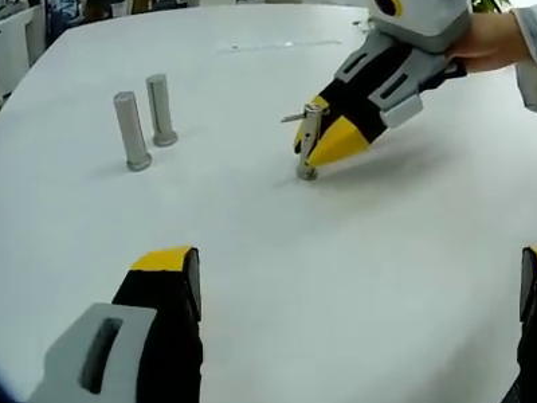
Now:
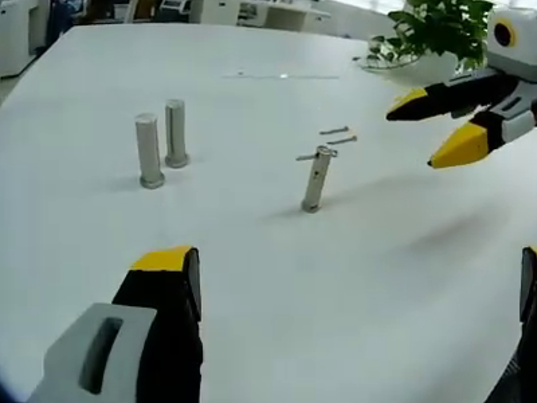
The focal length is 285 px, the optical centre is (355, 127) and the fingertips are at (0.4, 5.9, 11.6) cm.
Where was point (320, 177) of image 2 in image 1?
[311, 139]
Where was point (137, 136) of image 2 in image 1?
[117, 116]
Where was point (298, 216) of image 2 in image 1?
[294, 185]
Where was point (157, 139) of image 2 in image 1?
[138, 117]
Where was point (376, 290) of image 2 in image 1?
[381, 263]
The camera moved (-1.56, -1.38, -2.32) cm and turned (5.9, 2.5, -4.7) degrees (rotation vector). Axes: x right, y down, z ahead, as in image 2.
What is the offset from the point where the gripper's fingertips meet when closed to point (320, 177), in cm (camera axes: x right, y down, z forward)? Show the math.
Same point in image 1: (311, 139)
Lens distortion: small
With the camera's turn undone = (311, 139) rotated by (-5.9, -2.5, 4.7) degrees = (296, 165)
Disparity in x = 296 - 320 = -24 px
Pixels from centre = 296 - 355 = -59 px
Depth = (focal length × move right - pixels from centre × move ahead) / disparity = (285 × (-1.56) - (-59) × (-2.32)) / (-24) = (-444.6 - 136.88) / (-24) = -581.48 / (-24) = 24.2 cm
Right of the camera ≈ -3.1 cm
Down from the camera ≈ 4.4 cm
Offset = (right, down, depth) - fingertips = (-3.1, 4.4, 24.2) - (0.4, 5.9, 11.6) = (-3.5, -1.5, 12.6) cm
Between the fingers? no
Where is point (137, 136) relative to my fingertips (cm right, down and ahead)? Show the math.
Same point in image 1: (117, 116)
Lens distortion: too large to triangulate
Depth ≈ 18.3 cm
Right of the camera ≈ -17.9 cm
Down from the camera ≈ 0.7 cm
Offset = (right, down, depth) - fingertips = (-17.9, 0.7, 18.3) - (0.4, 5.9, 11.6) = (-18.3, -5.2, 6.7) cm
Between the fingers? no
